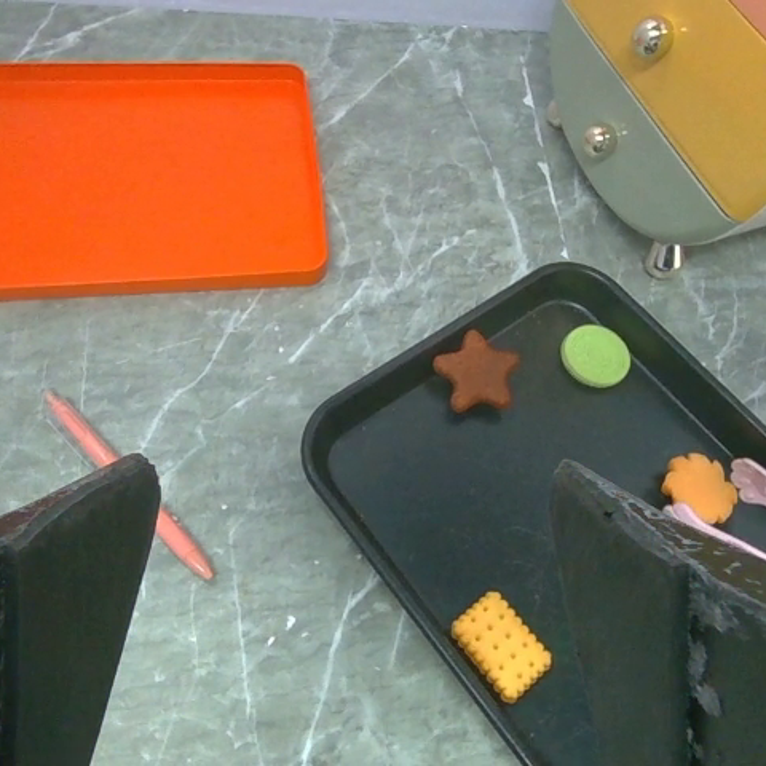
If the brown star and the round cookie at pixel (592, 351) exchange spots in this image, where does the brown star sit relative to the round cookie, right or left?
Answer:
Right.
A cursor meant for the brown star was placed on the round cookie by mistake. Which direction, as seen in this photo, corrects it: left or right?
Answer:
Left.
